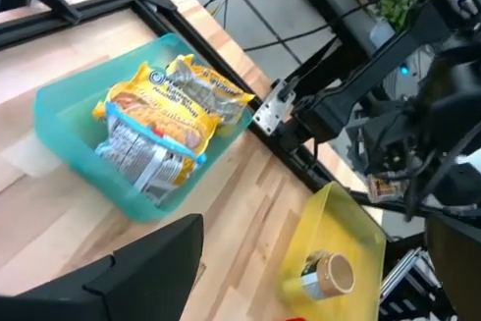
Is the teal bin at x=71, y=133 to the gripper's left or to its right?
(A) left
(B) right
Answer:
(A) left
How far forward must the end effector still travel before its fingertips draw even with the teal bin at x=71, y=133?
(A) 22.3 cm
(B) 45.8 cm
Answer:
(A) 22.3 cm
